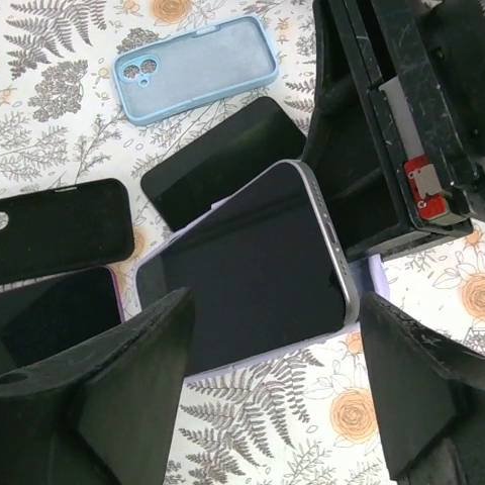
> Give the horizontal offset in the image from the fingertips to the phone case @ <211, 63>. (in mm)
Left by 63 millimetres.
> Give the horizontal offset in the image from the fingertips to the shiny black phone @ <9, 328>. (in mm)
Left by 220 millimetres.
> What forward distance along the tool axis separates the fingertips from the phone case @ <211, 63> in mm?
About 326 millimetres.
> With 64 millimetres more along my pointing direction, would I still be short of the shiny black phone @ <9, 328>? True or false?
True.
